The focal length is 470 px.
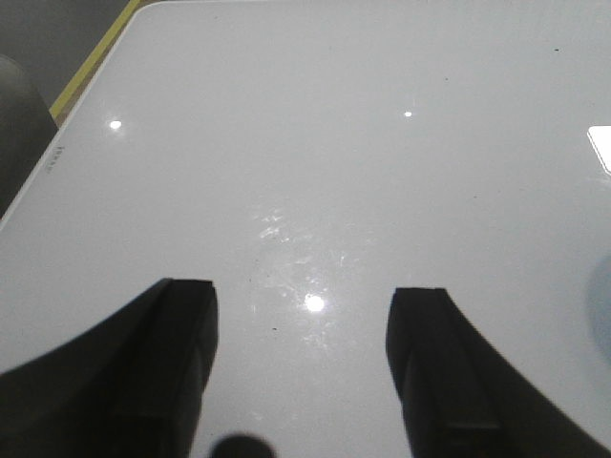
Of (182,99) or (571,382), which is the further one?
(182,99)

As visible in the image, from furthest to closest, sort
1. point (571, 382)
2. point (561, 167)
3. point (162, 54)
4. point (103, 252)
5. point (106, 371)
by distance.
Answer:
point (162, 54)
point (561, 167)
point (103, 252)
point (571, 382)
point (106, 371)

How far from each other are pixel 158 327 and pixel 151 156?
18.19 inches

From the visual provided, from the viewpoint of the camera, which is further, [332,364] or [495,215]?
[495,215]

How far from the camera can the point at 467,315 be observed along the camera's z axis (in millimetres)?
373

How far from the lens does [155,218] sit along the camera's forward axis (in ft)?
1.521

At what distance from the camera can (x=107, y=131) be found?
56.2 cm

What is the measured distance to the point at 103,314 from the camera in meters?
0.394

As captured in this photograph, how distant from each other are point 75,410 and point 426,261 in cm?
36.9

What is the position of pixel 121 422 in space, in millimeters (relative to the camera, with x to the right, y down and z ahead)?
(-30, 35, 76)

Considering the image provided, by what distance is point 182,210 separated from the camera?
468 millimetres

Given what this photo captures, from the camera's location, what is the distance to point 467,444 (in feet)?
0.239

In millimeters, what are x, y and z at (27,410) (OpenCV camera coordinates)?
(-38, 28, 64)

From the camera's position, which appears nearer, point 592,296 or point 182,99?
point 592,296

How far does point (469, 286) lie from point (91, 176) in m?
0.400

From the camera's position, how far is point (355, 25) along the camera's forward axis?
2.300ft

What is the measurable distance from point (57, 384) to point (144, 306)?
0.028 metres

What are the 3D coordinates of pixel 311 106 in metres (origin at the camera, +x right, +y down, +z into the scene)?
(0.007, -0.124, 0.573)

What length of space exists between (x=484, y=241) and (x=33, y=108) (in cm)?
64.2

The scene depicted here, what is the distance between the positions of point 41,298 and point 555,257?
17.48 inches

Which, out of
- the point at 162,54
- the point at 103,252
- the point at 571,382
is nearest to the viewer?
the point at 571,382

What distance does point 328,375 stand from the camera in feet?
1.140

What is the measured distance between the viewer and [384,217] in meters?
0.447
